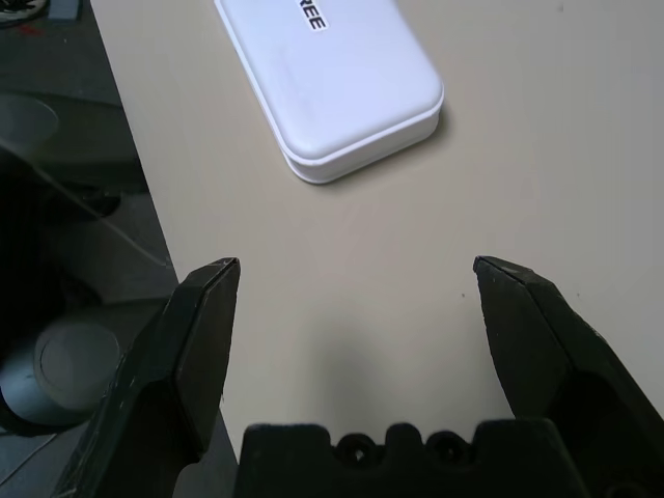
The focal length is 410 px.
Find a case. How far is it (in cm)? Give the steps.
Location: (332, 73)
Endpoints: (257, 98), (409, 29)
Size in pixels = sqrt((409 - 257)^2 + (98 - 29)^2) = 167 px
Real size ≈ 8.7 cm
Depth = focal length * real size / size in pixels = 410 * 8.7 / 167 = 21.4 cm
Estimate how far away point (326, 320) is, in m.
0.20
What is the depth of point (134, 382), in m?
0.07
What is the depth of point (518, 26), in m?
0.23
